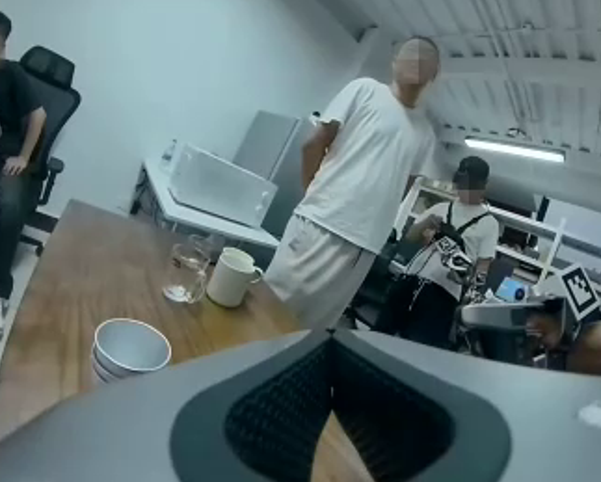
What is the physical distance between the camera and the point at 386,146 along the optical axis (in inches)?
39.78

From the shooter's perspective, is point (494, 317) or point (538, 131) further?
point (538, 131)

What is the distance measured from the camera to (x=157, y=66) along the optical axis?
5.375 feet

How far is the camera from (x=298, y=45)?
209.2cm

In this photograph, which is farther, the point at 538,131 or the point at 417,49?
the point at 538,131

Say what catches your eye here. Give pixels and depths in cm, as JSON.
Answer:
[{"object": "white cup", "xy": [131, 350], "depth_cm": 28.6}]

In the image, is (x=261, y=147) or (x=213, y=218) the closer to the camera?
(x=213, y=218)

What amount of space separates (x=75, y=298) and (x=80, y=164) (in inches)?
71.29

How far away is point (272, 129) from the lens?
6.337ft

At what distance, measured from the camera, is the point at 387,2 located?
73.78 inches

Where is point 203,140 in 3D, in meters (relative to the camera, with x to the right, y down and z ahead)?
(-0.766, -0.759, 2.046)

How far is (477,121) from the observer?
10.210ft

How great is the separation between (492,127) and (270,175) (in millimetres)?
3175

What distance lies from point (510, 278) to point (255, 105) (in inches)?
114.40

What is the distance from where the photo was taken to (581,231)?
3.246 m

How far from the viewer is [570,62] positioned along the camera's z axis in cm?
132.8

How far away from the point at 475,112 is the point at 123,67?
12.325 ft

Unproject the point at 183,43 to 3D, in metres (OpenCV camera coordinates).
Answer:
(-0.887, -1.380, 1.654)
